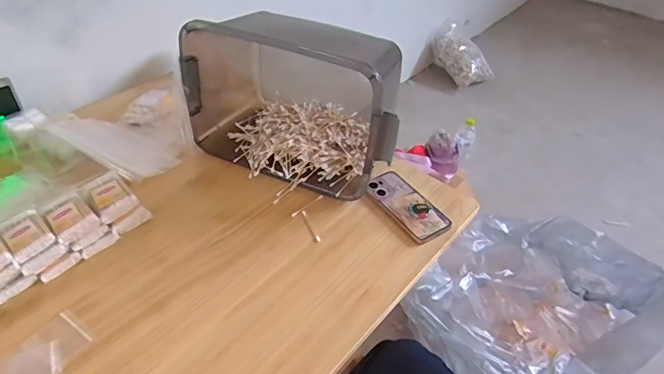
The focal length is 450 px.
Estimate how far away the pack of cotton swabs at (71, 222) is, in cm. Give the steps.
Edges: (52, 231), (91, 209)
True size parallel to the image plane ≈ 6.6 cm
Apparent size = √((91 - 52)² + (231 - 209)²) = 45 px
Distance from the camera = focal length × true size / apparent size = 450 × 6.6 / 45 = 66.0 cm
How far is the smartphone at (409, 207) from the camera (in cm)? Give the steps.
Edges: (377, 175), (438, 235)
True size parallel to the image plane ≈ 14.9 cm
Apparent size = √((438 - 377)² + (235 - 175)²) = 86 px
Distance from the camera = focal length × true size / apparent size = 450 × 14.9 / 86 = 78.0 cm
